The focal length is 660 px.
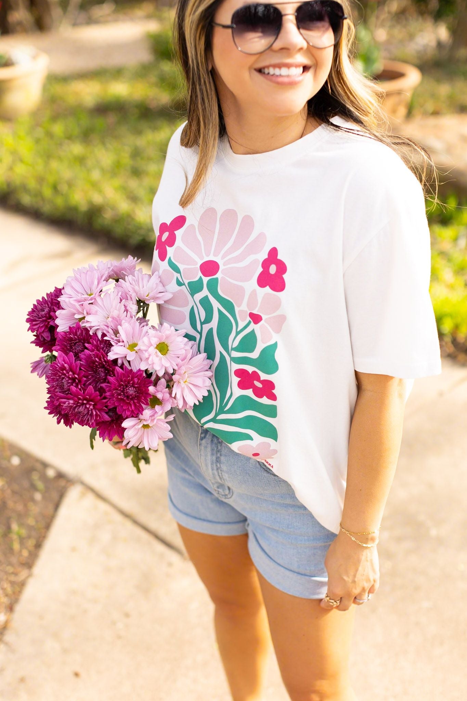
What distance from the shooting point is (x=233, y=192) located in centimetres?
131

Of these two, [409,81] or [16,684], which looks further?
[409,81]

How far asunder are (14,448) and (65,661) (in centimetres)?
110

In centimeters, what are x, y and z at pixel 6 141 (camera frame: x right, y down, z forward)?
(-219, -201, 638)

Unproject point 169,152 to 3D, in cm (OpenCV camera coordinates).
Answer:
(-15, -47, 157)

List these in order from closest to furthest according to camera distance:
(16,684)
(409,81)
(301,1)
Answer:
(301,1) < (16,684) < (409,81)

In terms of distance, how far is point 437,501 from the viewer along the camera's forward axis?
8.51 ft

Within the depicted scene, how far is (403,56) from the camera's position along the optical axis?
30.7ft

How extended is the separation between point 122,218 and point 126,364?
11.8 feet

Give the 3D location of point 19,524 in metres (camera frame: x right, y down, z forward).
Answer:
(-0.83, 0.68, 2.58)

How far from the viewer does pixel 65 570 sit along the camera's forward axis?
7.93 feet

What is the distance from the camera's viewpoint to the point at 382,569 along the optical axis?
2336 millimetres

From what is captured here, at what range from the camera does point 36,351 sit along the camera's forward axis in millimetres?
3662

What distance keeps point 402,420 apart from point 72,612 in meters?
1.54

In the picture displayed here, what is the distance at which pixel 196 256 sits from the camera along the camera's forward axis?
1.35m

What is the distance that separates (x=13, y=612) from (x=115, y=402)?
1.37 meters

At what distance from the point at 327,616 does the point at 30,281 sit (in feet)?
11.3

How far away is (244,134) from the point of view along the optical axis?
1.30 m

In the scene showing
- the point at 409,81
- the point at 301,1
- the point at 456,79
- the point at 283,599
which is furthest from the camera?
the point at 456,79

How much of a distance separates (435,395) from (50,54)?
9240 mm

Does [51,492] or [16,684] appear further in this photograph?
[51,492]

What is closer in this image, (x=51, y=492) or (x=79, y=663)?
(x=79, y=663)

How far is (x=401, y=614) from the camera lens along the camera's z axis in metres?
2.19
